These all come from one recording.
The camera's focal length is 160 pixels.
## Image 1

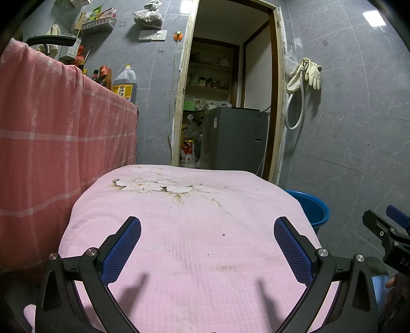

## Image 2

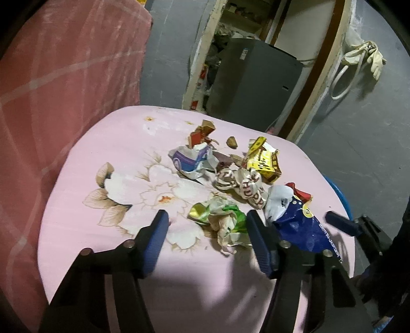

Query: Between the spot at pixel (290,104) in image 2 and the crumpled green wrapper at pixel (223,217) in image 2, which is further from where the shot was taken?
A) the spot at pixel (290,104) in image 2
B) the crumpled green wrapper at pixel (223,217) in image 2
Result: A
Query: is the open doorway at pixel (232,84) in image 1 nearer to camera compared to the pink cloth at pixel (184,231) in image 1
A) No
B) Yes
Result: A
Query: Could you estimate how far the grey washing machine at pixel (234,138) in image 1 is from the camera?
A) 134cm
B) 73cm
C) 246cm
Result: A
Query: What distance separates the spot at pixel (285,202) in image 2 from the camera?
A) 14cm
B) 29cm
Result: A
